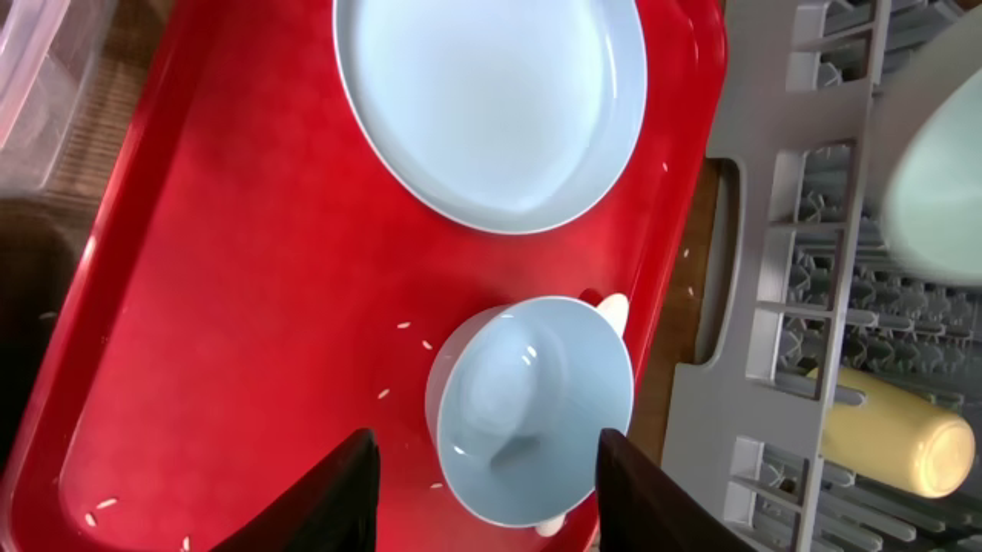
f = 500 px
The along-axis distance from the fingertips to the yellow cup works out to 17.0 cm.
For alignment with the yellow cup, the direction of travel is right.
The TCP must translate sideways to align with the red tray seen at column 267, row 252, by 10.2 cm left.
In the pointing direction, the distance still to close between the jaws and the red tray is 13.7 cm.
